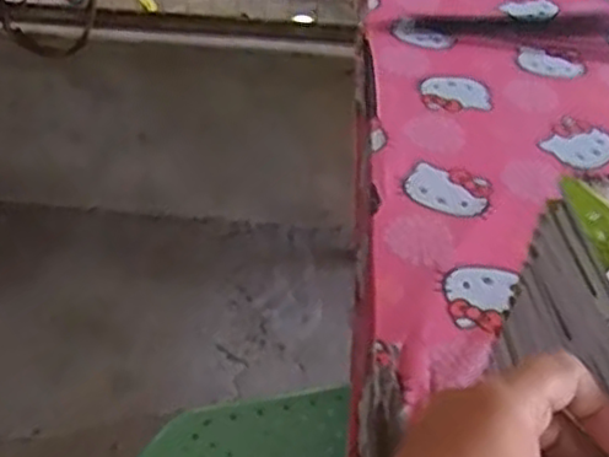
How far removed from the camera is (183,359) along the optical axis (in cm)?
165.3

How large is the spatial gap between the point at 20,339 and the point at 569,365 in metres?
1.550

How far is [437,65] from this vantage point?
0.919m

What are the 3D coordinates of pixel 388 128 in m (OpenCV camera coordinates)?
(0.083, -0.100, 0.818)

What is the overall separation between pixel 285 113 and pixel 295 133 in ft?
0.181

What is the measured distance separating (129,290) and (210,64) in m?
0.530

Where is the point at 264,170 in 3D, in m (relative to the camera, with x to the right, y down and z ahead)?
(-0.095, -0.138, 1.916)

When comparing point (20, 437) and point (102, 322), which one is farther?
point (102, 322)

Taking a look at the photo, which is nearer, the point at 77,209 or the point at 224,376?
the point at 224,376

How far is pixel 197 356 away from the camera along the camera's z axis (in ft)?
5.423

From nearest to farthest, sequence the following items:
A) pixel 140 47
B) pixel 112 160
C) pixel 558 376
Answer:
pixel 558 376 < pixel 140 47 < pixel 112 160

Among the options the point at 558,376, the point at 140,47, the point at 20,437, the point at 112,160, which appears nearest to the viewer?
the point at 558,376

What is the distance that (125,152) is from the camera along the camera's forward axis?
6.159ft

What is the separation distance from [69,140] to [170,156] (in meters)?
0.235

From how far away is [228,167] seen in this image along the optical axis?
1.917m

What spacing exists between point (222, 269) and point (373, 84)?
1.037 metres

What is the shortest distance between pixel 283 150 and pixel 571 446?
159.0 cm

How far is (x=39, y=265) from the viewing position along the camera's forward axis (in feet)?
6.039

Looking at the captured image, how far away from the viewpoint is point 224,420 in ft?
2.851

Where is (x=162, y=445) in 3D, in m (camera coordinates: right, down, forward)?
(-0.149, 0.226, 0.850)

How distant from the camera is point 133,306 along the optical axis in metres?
1.765

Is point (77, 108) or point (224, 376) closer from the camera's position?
point (224, 376)

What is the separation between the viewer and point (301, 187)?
1.936m
